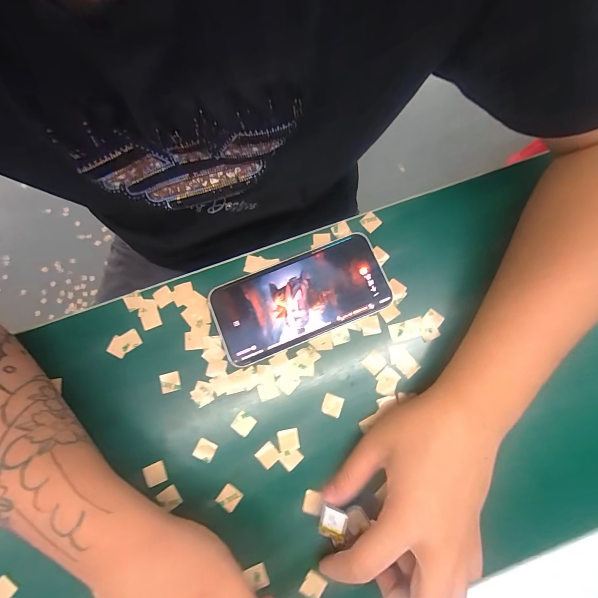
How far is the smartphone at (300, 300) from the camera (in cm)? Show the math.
Opposite edges: (218, 332), (381, 267)
Physical span across the line of sight ≈ 14.8 cm
Apparent span = √((381 − 218)² + (332 − 267)²) = 175 px
Focal length ≈ 330 px
Distance = focal length × physical span ÷ apparent span = 330 × 14.8 ÷ 175 = 27.9 cm
